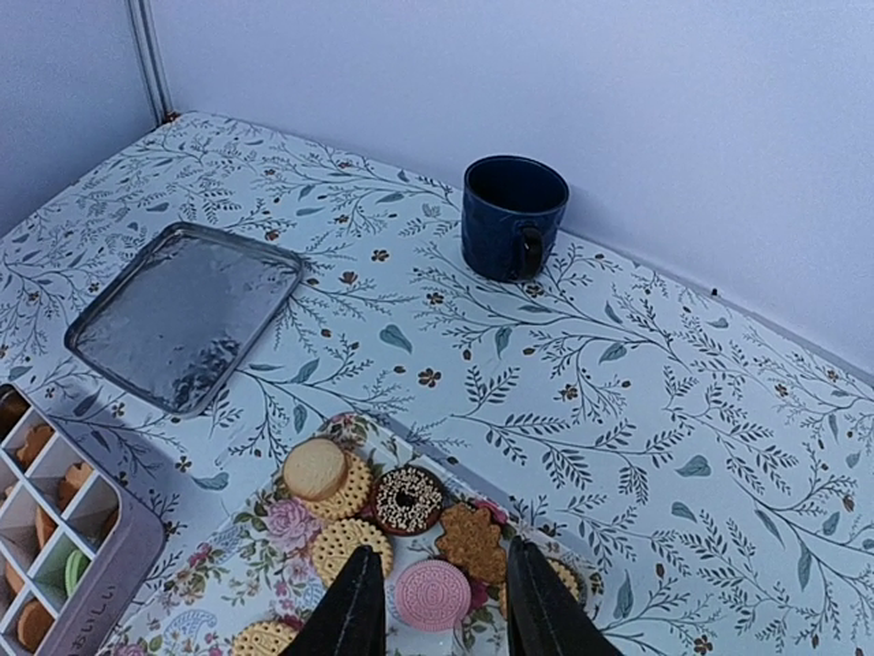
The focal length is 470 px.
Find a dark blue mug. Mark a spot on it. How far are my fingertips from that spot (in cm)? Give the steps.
Where the fingertips would meet: pixel (444, 563), depth ~ 9.3 cm
Dark blue mug: pixel (516, 197), depth ~ 41.9 cm
Ahead = object depth - fingertip depth = 41.9 - 9.3 = 32.6 cm
Right of the fingertips ~ 7.2 cm
Down from the fingertips ~ -17.1 cm
Distance = sqrt(ahead**2 + right**2 + down**2) = sqrt(32.6**2 + 7.2**2 + (-17.1)**2) = 37.5 cm
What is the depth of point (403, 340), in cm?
36.9
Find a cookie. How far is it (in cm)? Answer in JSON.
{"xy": [469, 543], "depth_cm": 25.6}
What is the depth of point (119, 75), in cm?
56.3
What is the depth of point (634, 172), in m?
0.42
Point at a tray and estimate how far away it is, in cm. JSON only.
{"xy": [171, 327], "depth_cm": 36.0}
